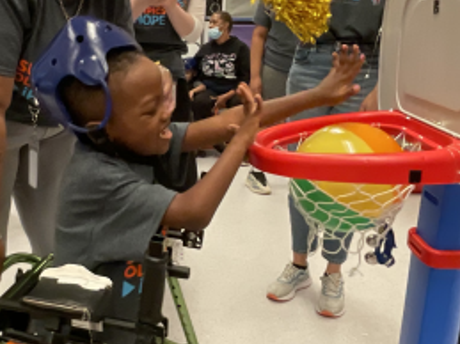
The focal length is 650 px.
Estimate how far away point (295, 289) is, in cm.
209.5
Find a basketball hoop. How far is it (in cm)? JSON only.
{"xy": [368, 167], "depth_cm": 93.7}
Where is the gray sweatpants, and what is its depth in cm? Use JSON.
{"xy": [11, 188], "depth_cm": 142.1}
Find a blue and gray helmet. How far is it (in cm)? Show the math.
Pixel: (79, 64)
Edges: (47, 112), (105, 22)
Span in the image = √((105 − 47)² + (112 − 22)²) = 107 px
Real span ≈ 17.6 cm
Distance = focal length × real span ÷ span in the image = 650 × 17.6 ÷ 107 = 106.9 cm
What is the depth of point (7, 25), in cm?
113.9
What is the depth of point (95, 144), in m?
1.137
